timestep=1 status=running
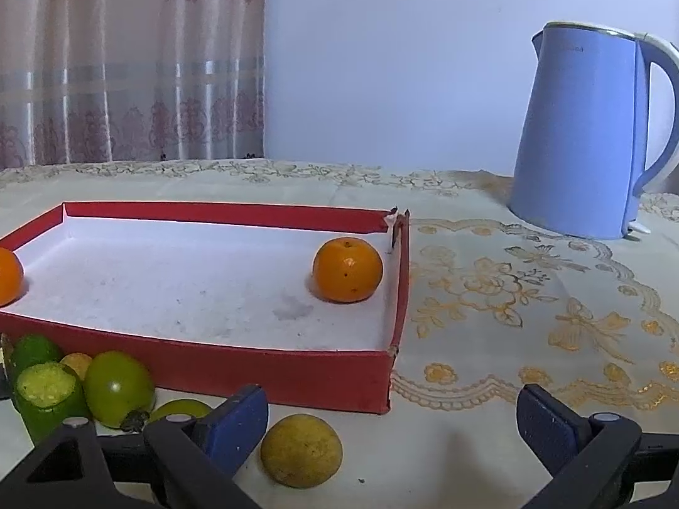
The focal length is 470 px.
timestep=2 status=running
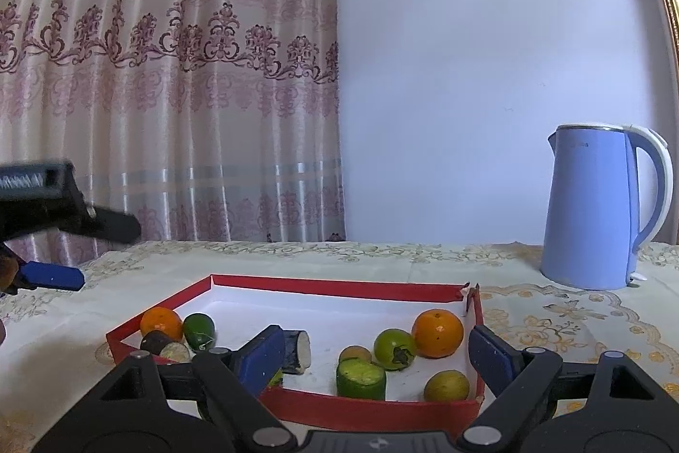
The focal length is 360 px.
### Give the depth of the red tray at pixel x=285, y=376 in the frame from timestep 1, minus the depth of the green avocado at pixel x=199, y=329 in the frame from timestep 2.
-95 mm

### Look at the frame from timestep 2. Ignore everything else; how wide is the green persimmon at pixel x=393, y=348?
34 mm

